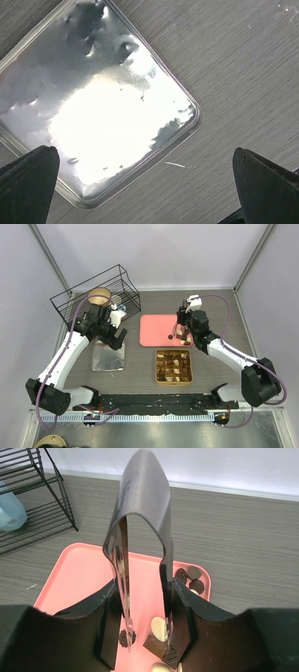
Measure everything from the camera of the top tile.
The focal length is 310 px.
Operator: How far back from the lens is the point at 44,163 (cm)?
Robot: Depth: 13.2 centimetres.
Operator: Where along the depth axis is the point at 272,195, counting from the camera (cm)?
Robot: Depth: 10.4 centimetres.
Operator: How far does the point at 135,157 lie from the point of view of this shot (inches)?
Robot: The depth is 13.7 inches.
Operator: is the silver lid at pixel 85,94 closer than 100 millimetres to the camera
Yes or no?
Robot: No
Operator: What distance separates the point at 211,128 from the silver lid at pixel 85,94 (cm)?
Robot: Straight line: 14.2 centimetres.
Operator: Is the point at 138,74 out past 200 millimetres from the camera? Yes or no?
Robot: Yes
